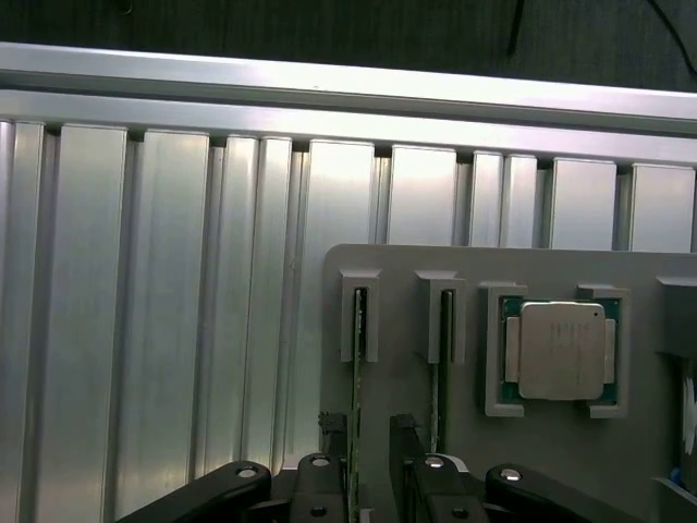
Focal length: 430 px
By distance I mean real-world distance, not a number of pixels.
point <63, 284> to point <389, 35> straight line	1067 mm
depth diff point <208, 43> - point <203, 210>	835 mm
viewer distance to point <228, 33>	1043 mm
